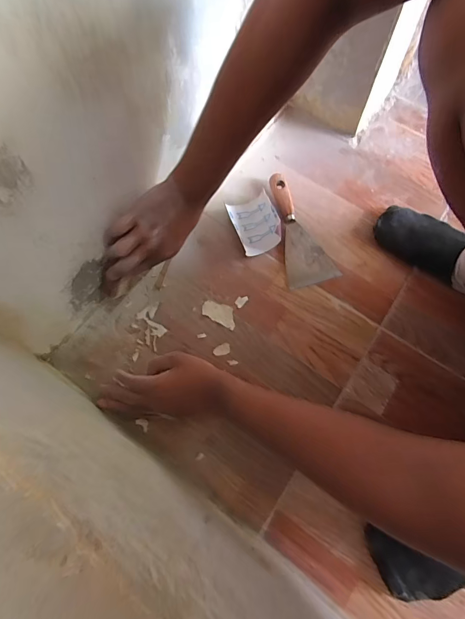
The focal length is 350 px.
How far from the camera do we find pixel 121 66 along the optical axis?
324mm

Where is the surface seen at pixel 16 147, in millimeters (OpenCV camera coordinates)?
(-176, -134, 290)

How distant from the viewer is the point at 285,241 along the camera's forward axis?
57.1cm

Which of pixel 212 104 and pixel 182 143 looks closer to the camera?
pixel 212 104

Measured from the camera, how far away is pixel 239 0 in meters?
0.387

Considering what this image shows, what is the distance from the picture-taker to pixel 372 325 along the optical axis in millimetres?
534

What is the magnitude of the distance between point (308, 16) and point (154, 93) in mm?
186

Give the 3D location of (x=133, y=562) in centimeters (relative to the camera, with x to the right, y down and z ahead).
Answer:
(-4.1, 10.7, 16.2)

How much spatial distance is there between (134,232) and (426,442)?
0.370 metres

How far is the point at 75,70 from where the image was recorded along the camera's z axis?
11.30 inches

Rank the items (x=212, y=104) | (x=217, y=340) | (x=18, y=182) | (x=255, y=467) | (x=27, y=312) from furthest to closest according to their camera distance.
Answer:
(x=217, y=340) → (x=255, y=467) → (x=27, y=312) → (x=212, y=104) → (x=18, y=182)

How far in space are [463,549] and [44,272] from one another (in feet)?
1.450

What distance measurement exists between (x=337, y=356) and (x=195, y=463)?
24.3cm

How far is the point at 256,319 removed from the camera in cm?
53.8

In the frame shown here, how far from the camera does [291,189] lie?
2.008 feet

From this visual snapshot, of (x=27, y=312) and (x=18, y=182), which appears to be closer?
(x=18, y=182)

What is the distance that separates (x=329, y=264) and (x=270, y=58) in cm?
33.4

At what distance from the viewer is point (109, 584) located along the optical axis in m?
0.145

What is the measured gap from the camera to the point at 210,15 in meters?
0.369

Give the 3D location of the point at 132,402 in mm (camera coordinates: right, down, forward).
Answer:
(-123, 115, 462)

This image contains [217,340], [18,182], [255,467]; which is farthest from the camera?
[217,340]

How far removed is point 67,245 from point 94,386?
20.1 centimetres

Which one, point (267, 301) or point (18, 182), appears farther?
point (267, 301)
